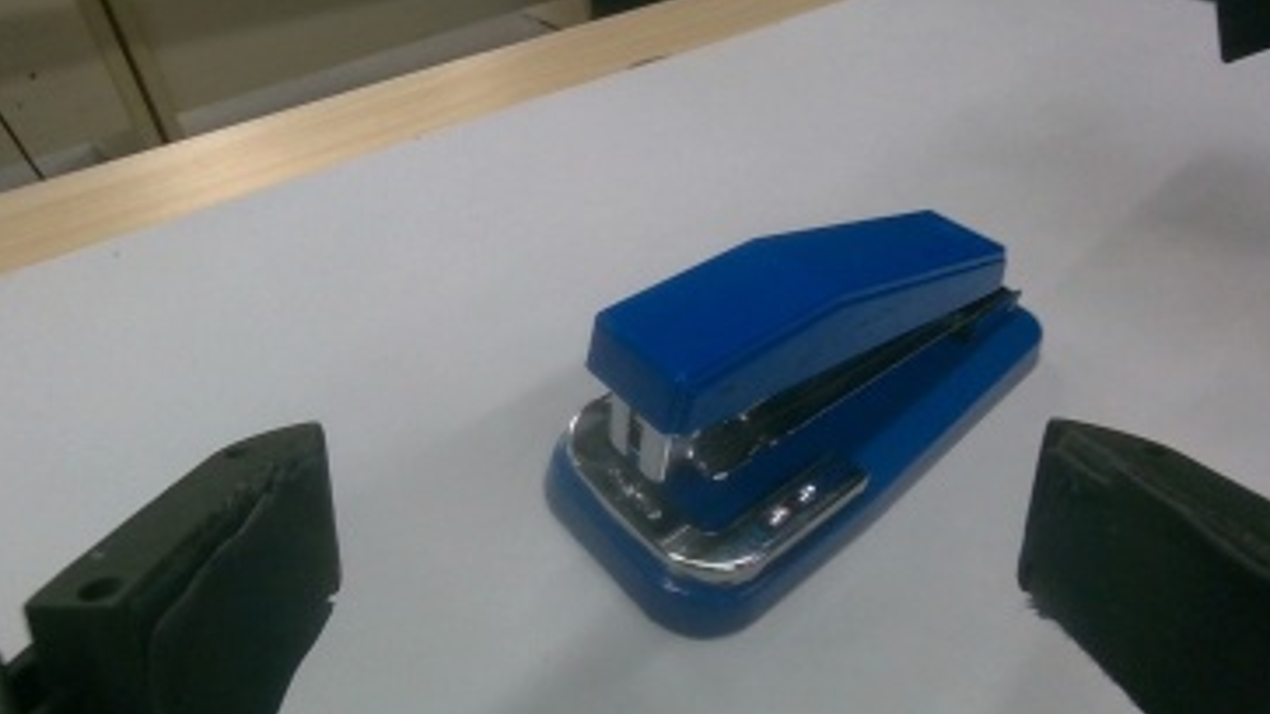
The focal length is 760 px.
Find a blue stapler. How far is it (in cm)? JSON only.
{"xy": [802, 362], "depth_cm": 14.0}
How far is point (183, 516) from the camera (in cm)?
7.0
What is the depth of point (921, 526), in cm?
16.6
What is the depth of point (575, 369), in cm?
20.1
